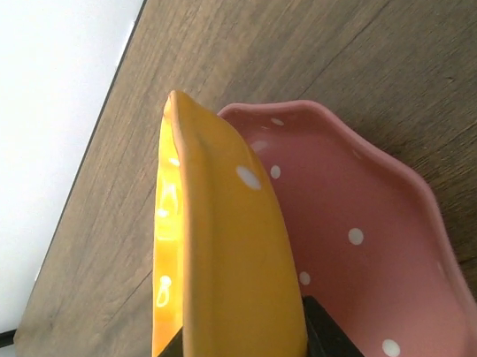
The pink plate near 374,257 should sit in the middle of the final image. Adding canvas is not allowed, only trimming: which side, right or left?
Left
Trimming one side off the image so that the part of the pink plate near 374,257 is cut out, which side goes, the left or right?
Right
